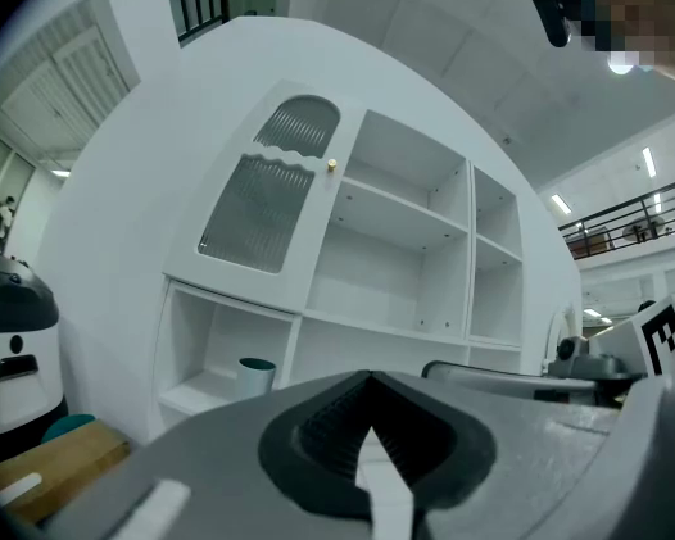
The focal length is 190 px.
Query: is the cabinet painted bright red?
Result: No, the cabinet is white.
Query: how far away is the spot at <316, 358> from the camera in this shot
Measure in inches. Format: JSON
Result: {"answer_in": 22.3}
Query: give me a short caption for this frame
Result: A wrist-camera view of a white cabinet with open shelves and one closed door in a bright indoor space.
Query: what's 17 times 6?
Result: 102
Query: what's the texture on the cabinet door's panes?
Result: The panes have a ribbed, fluted texture.
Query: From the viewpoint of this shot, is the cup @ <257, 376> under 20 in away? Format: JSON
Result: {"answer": true}
